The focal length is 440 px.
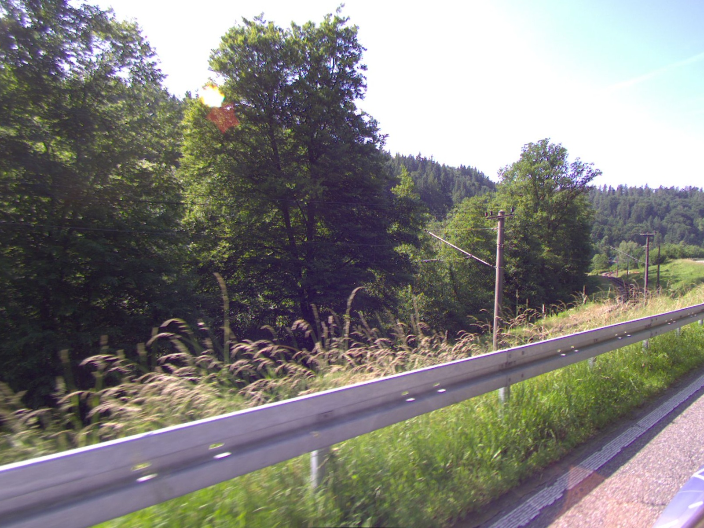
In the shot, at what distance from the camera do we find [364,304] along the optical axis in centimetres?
2980

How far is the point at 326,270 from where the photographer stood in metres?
29.3

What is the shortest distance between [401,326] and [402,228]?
42.5ft

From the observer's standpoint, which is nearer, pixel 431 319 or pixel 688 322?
pixel 688 322

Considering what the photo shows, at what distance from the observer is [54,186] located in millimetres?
19440

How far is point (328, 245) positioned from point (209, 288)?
9.35 m

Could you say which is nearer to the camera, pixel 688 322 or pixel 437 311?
pixel 688 322

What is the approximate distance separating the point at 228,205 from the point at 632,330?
27032 mm

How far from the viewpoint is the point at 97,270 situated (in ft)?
62.1

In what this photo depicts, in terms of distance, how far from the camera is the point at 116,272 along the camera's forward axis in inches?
740

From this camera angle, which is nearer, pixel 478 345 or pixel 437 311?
pixel 478 345

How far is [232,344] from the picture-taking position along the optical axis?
27.1 metres

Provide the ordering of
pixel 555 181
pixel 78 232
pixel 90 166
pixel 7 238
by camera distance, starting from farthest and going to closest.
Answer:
pixel 555 181, pixel 90 166, pixel 78 232, pixel 7 238

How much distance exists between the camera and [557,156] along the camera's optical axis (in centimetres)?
7629

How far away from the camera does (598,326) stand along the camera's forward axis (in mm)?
6132

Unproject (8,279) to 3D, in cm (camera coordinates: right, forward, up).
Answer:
(-1314, 1684, -58)

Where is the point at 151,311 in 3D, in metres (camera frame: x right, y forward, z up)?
(-9.07, 19.89, -2.07)

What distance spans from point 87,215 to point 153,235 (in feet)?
9.23

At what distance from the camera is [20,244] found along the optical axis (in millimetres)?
17314

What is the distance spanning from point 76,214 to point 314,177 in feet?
45.7

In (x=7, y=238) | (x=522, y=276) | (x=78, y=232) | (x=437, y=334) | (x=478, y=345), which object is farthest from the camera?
(x=522, y=276)

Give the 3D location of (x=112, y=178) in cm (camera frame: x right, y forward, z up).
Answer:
(-1299, 2382, 448)

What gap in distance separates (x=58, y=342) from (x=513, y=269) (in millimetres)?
63229
